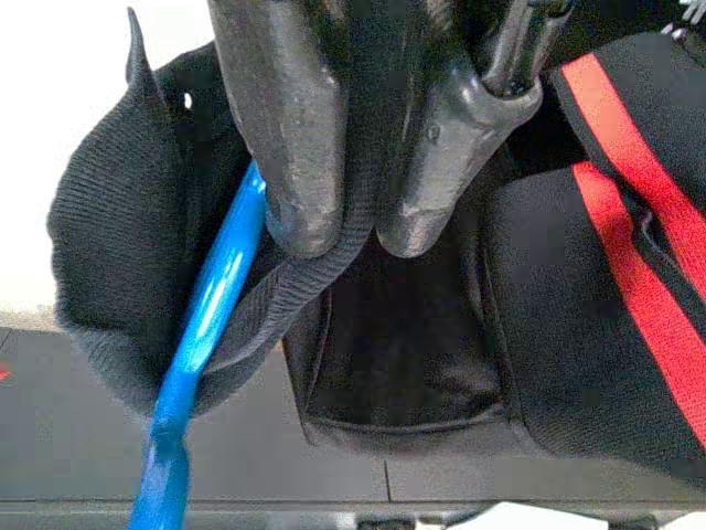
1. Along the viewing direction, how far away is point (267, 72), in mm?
around 51 millimeters
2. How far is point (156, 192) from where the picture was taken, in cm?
around 9 centimeters
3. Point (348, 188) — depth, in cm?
around 8 centimeters
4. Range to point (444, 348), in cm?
around 19 centimeters
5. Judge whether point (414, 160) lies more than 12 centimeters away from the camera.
no
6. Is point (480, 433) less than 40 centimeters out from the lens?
yes
